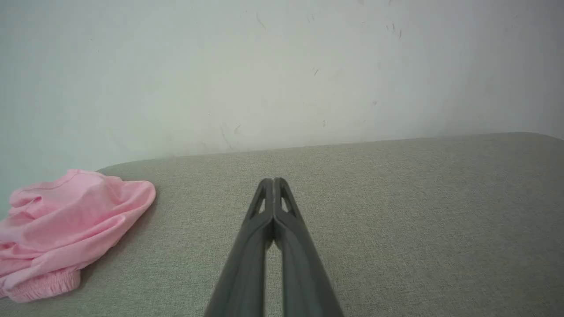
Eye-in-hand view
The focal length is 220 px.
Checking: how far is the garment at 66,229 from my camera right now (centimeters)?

About 23.2 centimeters from the camera.

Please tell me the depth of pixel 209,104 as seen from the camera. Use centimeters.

Looks like 52.3 centimeters.

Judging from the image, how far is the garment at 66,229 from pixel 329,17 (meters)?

0.533 meters

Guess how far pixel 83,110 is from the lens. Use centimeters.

50.4 centimeters from the camera.

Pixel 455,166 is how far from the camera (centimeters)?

Roughly 35.3 centimeters.

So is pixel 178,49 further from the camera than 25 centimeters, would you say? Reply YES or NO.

YES

